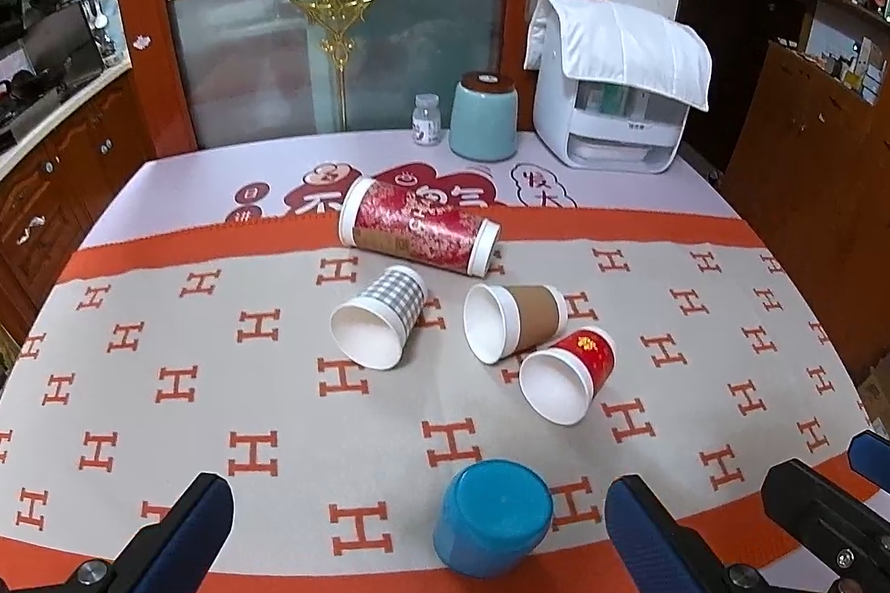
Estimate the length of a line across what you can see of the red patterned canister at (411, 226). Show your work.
Real span: about 17.8 cm
Opposite edges: (343, 204), (494, 253)
Span in pixels = sqrt((494 - 343)^2 + (253 - 204)^2) = 159 px
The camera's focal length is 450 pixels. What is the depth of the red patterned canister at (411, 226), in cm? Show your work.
Distance = focal length * real span / span in pixels = 450 * 17.8 / 159 = 50.4 cm
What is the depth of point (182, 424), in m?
0.385
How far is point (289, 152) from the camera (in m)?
0.720
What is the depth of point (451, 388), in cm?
41.7
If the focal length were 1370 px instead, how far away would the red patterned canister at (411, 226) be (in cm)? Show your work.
Distance = focal length * real span / span in pixels = 1370 * 17.8 / 159 = 153.4 cm
